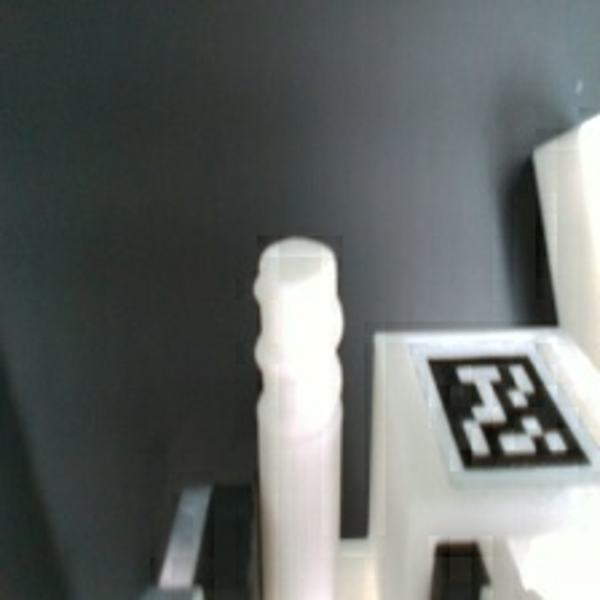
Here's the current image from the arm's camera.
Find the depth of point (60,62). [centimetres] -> 16.5 cm from the camera.
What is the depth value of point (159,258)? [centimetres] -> Point (159,258) sits about 16.9 cm away.
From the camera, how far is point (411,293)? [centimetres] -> Looks like 17.2 cm.
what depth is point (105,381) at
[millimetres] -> The camera is 169 mm from point (105,381).
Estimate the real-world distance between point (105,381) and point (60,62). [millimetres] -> They're about 72 mm apart.
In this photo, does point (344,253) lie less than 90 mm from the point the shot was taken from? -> No
